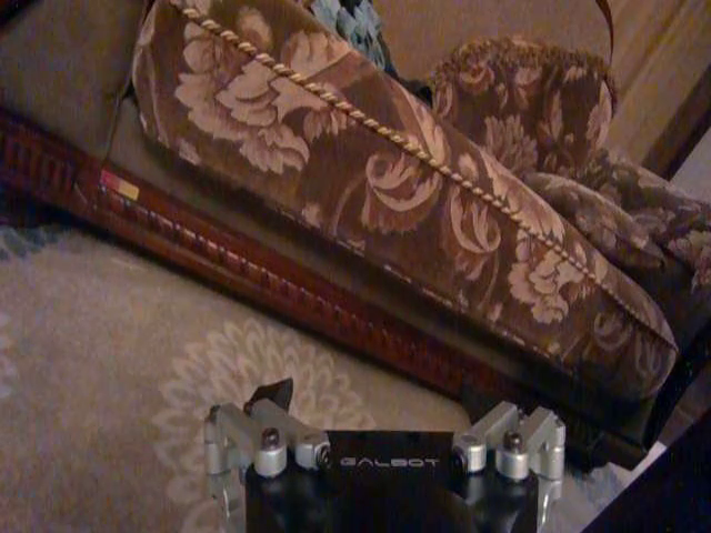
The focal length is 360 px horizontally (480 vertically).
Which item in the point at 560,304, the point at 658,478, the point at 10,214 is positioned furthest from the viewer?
the point at 560,304

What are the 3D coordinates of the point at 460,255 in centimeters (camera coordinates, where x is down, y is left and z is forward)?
(-1.9, -18.1, 65.6)

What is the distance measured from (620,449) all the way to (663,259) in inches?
18.80

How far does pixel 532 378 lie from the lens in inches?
37.64

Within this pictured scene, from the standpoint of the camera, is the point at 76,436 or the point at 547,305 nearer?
the point at 76,436

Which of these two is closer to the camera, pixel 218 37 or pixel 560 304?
pixel 218 37

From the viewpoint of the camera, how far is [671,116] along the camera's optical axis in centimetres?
251.9

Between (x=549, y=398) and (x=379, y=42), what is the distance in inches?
36.62

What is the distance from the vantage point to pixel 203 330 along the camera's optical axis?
698 millimetres

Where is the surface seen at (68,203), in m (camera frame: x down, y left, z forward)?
(-0.081, 0.475, 0.580)

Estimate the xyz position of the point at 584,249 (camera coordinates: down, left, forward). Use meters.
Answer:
(-0.034, -0.488, 0.781)

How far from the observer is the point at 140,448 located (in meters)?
0.499

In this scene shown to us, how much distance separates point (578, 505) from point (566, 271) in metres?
0.644

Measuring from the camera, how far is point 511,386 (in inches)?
37.46

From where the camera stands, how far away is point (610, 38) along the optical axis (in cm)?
157.8

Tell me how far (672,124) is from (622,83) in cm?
52.8

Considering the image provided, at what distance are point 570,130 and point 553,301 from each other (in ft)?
2.725

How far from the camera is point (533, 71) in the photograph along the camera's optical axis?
1.256m

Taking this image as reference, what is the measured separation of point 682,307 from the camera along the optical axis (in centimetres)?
97.9

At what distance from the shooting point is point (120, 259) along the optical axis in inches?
27.42

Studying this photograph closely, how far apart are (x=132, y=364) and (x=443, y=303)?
1.773ft

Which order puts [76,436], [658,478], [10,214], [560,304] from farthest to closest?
1. [560,304]
2. [10,214]
3. [658,478]
4. [76,436]

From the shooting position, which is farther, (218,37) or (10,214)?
(10,214)
